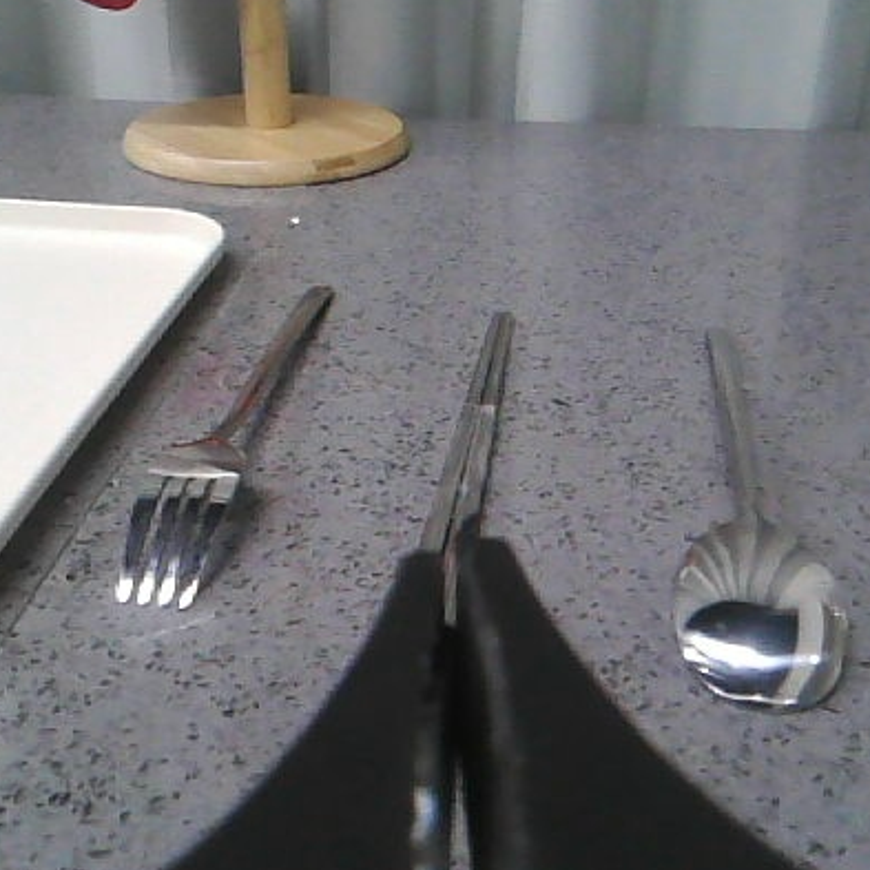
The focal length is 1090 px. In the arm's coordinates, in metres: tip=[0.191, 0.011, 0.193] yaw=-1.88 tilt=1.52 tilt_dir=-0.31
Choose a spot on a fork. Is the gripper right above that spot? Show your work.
Fork: pixel (175, 519)
Spot straight below the gripper: below the image
Error right in the image: about -0.071 m
Error up in the image: about 0.136 m
Image right, in the arm's axes = (cos(yaw), sin(yaw)) = (cos(-1.88), sin(-1.88)) = (-0.304, -0.953)
Image up, in the arm's axes = (-sin(yaw), cos(yaw)) = (0.953, -0.304)
Move = error right * image right + error up * image up = -0.071 * (-0.304, -0.953) + 0.136 * (0.953, -0.304) = (0.151, 0.026) m
Target = tip + move = (0.191, 0.011) + (0.151, 0.026) = (0.342, 0.037) m
Distance to move = sqrt(0.151^2 + 0.026^2) = 0.153 m
Lined up (within 0.02 m)? 0.153 >= 0.02, so no
